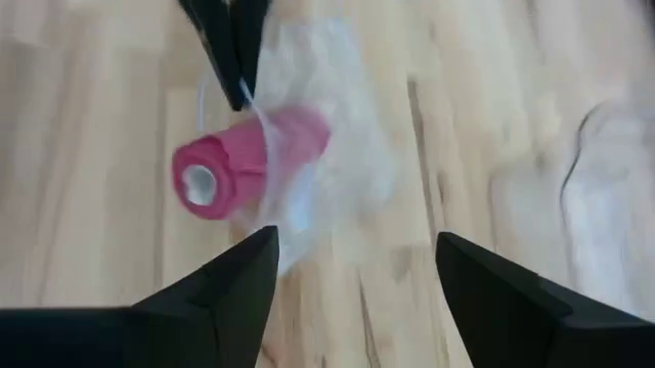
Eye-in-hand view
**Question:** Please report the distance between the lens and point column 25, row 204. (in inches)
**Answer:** 9.4

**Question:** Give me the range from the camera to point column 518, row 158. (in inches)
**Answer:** 13.3

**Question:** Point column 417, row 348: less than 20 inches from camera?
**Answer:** yes

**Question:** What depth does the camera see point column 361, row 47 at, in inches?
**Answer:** 13.1

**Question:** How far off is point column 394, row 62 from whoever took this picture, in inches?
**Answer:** 13.2

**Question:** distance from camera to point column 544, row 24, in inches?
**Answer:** 15.4

